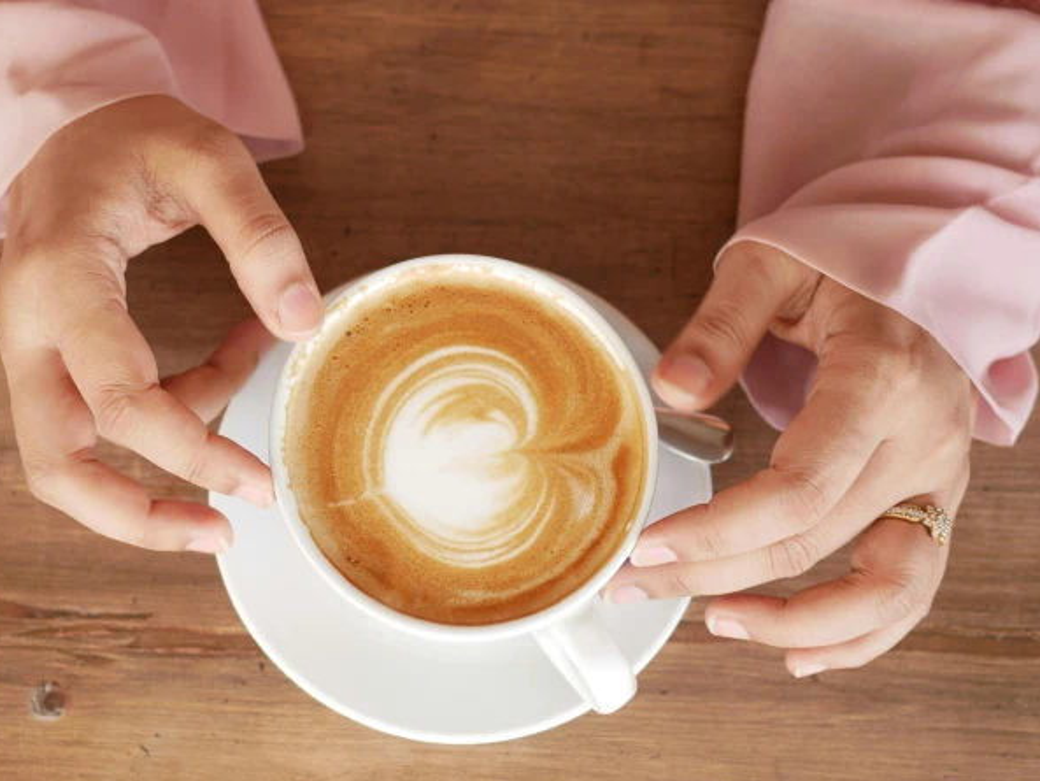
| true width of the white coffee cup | 4 inches. |
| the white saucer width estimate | 5 inches. |
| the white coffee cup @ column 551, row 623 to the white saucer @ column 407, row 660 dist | 2 inches. |
